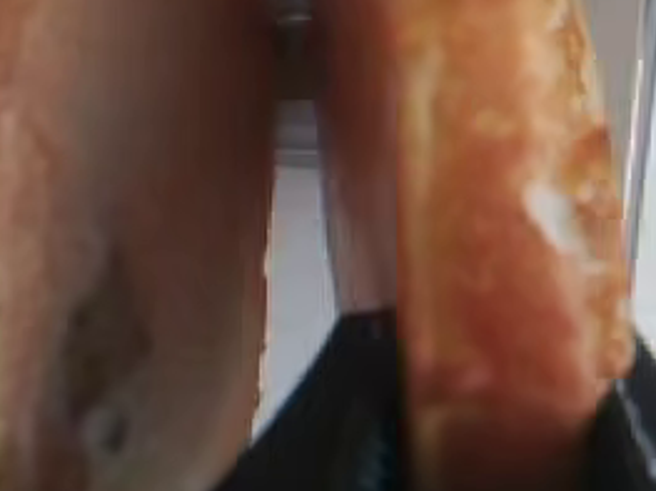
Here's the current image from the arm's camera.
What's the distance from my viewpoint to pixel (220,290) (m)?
~0.157 metres
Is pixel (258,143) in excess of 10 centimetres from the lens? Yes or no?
Yes
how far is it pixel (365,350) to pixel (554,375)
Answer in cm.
~1.6 centimetres
